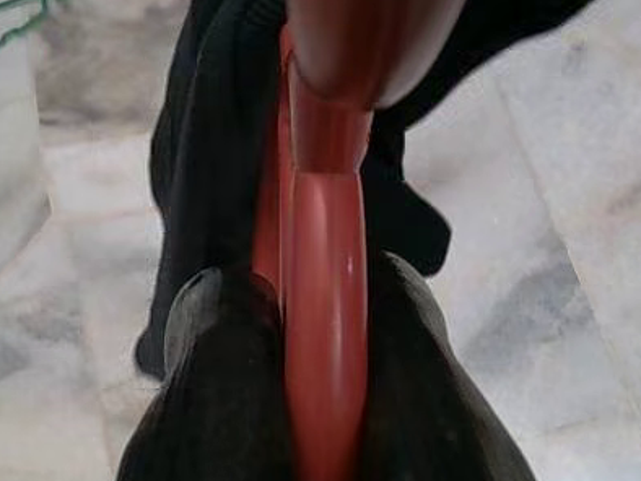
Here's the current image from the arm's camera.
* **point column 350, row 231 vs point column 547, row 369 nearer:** point column 350, row 231
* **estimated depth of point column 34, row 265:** 81.8 cm
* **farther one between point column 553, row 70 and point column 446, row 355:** point column 553, row 70
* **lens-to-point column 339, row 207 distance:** 7.0 cm
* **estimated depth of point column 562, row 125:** 88.7 cm
